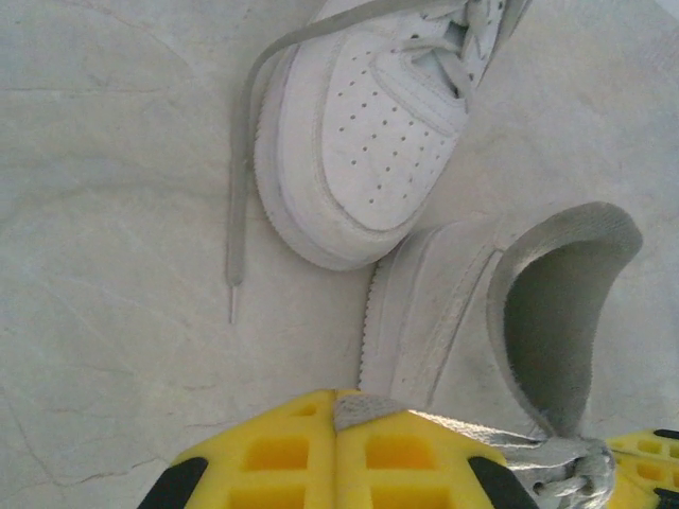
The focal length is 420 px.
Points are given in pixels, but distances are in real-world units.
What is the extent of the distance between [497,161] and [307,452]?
0.285 metres

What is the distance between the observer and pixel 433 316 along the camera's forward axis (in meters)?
0.179

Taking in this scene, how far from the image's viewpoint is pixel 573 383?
6.99 inches

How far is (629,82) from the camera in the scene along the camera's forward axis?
0.424 metres

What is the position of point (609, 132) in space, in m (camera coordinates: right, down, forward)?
(0.260, -0.117, 0.388)

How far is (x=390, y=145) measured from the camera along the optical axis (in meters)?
0.182

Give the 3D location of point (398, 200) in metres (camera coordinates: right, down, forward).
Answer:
(0.029, -0.025, 0.186)

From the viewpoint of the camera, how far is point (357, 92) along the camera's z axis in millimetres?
182

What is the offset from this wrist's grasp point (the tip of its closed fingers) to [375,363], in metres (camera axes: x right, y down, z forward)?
(0.020, 0.019, 0.119)

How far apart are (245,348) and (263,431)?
0.129m

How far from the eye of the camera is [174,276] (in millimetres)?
187

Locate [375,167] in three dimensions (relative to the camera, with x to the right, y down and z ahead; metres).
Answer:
(0.018, -0.038, 0.180)

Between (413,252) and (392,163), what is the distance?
5.3 cm

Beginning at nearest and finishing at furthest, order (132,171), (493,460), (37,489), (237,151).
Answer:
(493,460), (37,489), (132,171), (237,151)

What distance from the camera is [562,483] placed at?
0.136 m

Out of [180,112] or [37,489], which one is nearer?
[37,489]

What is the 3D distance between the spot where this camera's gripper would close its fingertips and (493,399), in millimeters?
81

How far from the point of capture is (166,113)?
0.647ft

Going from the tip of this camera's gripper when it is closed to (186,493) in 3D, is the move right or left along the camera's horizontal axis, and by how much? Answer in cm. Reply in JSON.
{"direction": "left", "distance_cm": 2.1}

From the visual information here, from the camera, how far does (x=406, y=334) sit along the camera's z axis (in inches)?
7.57

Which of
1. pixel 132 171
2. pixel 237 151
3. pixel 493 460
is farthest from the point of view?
pixel 237 151

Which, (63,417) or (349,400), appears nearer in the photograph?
(349,400)

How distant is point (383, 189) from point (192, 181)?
9.1 centimetres

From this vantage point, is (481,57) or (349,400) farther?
(481,57)

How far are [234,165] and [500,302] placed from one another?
13.9 cm

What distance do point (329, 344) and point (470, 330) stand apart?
82 mm

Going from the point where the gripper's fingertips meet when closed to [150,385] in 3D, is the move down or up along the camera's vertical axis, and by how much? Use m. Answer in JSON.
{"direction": "down", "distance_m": 0.020}
